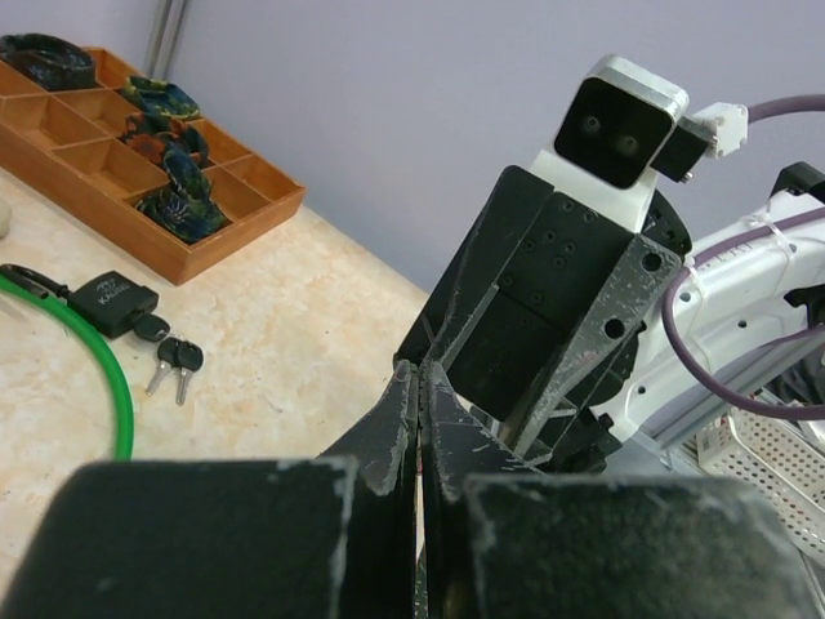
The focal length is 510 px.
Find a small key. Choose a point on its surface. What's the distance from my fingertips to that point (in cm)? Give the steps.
Where the fingertips would meet: pixel (422, 375), depth ~ 14.9 cm
Small key: pixel (168, 351), depth ~ 44.9 cm
Forward = object depth - fingertip depth = 44.9 - 14.9 = 30.0 cm
Right of the fingertips ~ -22.6 cm
Down from the fingertips ~ 1.8 cm
Total distance = sqrt(forward**2 + right**2 + down**2) = sqrt(30.0**2 + (-22.6)**2 + 1.8**2) = 37.6 cm
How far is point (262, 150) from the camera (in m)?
0.819
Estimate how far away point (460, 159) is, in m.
0.739
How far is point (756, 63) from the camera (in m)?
0.592
